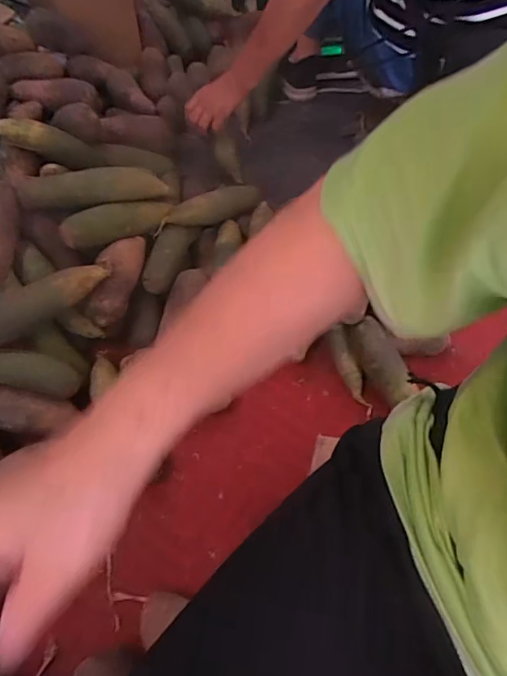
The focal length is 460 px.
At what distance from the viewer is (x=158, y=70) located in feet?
3.64

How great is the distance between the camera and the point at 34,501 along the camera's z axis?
208mm

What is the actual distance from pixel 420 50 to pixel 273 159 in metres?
0.39

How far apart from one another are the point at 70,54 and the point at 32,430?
0.90m

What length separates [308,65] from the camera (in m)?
1.21

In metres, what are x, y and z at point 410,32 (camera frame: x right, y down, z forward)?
(0.260, -0.506, 0.764)

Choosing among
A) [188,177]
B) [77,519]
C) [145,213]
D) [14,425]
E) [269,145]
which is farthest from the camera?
[269,145]

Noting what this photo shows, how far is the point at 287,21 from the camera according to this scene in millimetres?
768

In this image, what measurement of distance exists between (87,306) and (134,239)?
133mm

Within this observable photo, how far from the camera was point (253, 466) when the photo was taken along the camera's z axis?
26.69 inches

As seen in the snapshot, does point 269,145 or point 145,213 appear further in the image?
point 269,145

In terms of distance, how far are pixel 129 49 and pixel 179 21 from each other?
16.7 cm

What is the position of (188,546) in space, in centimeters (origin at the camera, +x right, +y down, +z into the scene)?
(-8.7, 27.8, 61.4)

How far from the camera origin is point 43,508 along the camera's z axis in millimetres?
210

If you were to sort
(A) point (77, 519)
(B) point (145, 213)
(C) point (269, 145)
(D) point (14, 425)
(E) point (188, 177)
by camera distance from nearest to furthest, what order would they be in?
(A) point (77, 519), (D) point (14, 425), (B) point (145, 213), (E) point (188, 177), (C) point (269, 145)

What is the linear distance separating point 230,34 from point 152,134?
1.699 feet

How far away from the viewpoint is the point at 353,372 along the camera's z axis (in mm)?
733

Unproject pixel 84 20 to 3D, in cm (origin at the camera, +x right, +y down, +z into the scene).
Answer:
(-39.4, -74.2, 107.5)

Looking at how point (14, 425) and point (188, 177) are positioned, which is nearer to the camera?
point (14, 425)

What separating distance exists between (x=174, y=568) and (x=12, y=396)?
325 mm

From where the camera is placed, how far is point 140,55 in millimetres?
1208

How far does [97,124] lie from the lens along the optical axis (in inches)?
33.01

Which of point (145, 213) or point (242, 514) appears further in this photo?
point (145, 213)
